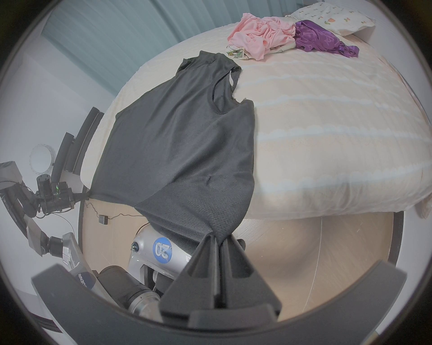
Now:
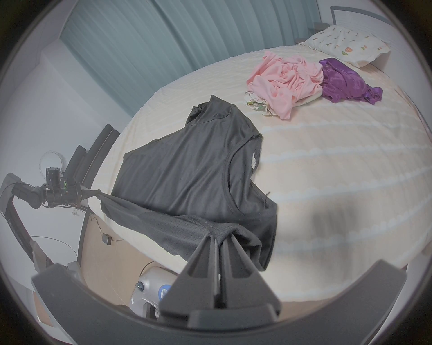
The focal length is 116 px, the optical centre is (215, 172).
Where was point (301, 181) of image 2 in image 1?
[274, 91]
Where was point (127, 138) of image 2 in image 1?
[116, 107]
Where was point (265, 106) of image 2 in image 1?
[242, 52]
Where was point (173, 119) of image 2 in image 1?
[160, 78]
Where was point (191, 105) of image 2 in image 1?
[178, 65]
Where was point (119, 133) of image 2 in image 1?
[104, 112]
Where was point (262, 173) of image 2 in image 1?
[239, 91]
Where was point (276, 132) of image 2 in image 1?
[252, 67]
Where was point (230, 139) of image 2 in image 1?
[213, 75]
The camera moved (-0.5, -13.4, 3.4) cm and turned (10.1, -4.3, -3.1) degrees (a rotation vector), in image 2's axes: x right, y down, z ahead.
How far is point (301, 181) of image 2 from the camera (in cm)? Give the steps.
In image 1: (274, 91)
Lens distortion: too large to triangulate
Estimated depth ≈ 16.6 cm
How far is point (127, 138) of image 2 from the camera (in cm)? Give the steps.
In image 1: (116, 107)
Lens distortion: too large to triangulate
Estimated depth ≈ 65.8 cm
